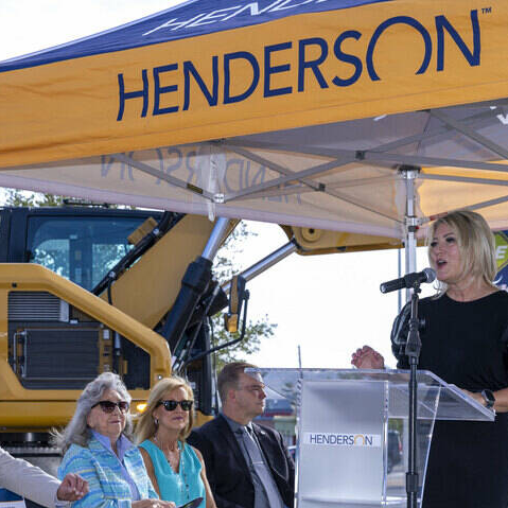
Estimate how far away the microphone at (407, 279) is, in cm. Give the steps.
Opposite edges: (379, 291), (435, 275)
Real size parallel to the image plane ≈ 18.1 cm
Size in pixels = √((435 − 379)² + (291 − 275)²) = 58 px
Focal length ≈ 1250 px
Distance = focal length × real size / size in pixels = 1250 × 18.1 / 58 = 390.1 cm
